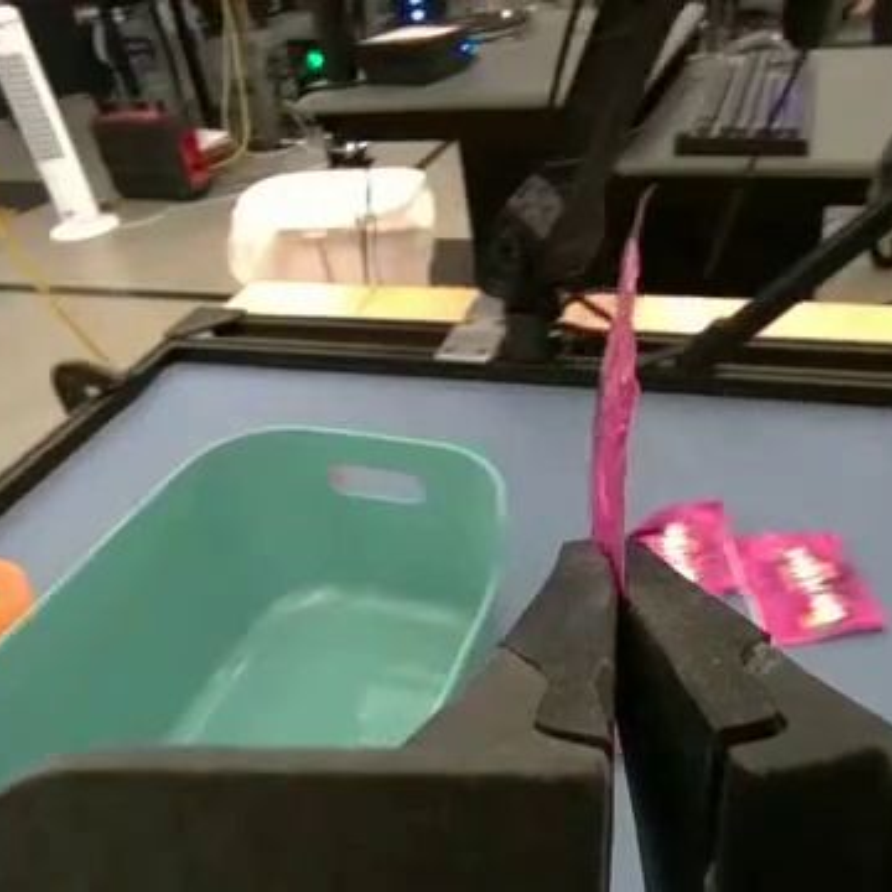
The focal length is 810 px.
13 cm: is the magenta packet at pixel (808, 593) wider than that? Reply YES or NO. NO
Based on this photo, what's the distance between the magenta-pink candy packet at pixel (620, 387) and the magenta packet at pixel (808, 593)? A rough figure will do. 41 cm
